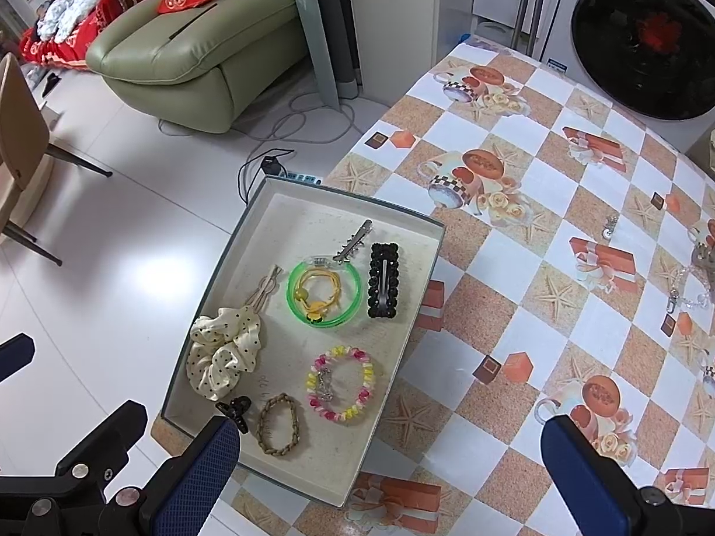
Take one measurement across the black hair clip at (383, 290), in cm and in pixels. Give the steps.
Physical span ≈ 8.0 cm
Edge pixels: (382, 318), (385, 242)
Span in pixels = √((385 − 382)² + (318 − 242)²) = 76 px
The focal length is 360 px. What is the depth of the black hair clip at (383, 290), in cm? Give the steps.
Depth = focal length × physical span ÷ span in pixels = 360 × 8.0 ÷ 76 = 37.9 cm
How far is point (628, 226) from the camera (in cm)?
37.1
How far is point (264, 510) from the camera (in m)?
0.312
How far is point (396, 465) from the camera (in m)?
0.326
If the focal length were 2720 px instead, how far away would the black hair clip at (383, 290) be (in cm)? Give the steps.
Depth = focal length × physical span ÷ span in pixels = 2720 × 8.0 ÷ 76 = 286.3 cm
